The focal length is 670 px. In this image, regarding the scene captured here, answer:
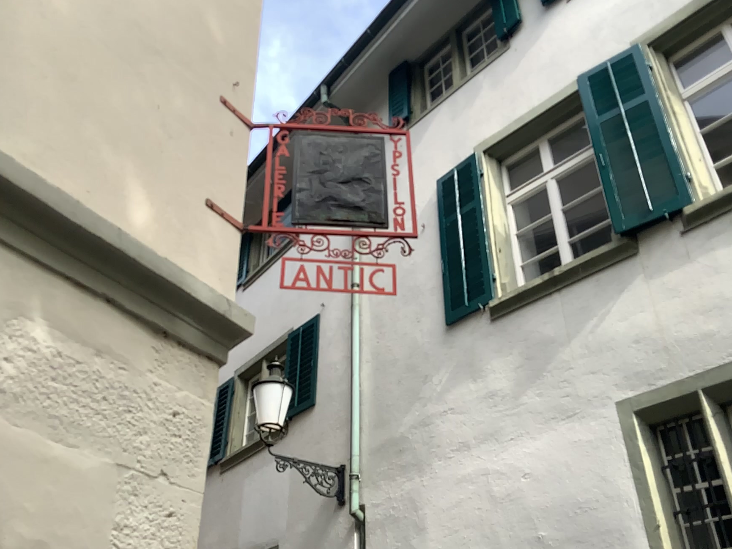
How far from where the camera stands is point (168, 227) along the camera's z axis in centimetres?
228

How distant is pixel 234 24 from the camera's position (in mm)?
3086

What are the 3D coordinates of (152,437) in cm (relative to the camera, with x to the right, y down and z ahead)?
(-62, 48, 196)

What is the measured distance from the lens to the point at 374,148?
9.50ft

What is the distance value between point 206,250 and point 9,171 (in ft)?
2.65

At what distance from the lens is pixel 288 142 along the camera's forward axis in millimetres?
2917

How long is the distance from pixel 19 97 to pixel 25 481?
1069mm

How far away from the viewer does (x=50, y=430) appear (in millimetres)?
1684

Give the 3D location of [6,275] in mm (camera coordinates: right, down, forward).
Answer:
(-908, 3, 1699)

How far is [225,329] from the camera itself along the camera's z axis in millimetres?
2331

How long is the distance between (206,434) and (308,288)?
68cm

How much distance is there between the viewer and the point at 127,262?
2.00 m

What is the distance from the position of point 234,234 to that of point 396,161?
0.76m

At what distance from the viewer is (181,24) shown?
2739mm

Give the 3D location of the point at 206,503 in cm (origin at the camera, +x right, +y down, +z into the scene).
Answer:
(-51, 73, 215)

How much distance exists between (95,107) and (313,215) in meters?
0.90

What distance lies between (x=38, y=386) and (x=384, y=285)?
1.31 meters

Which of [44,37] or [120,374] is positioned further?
[44,37]

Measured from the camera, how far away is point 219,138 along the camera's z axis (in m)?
2.73
